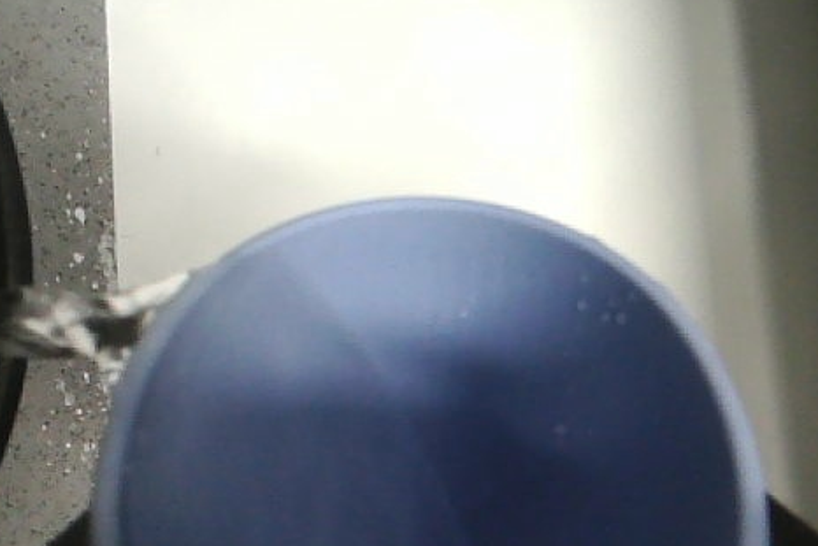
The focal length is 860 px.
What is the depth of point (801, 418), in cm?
27.4
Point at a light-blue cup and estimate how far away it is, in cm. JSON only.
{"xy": [432, 483], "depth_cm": 16.1}
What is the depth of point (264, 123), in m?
0.36
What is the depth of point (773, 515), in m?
0.10
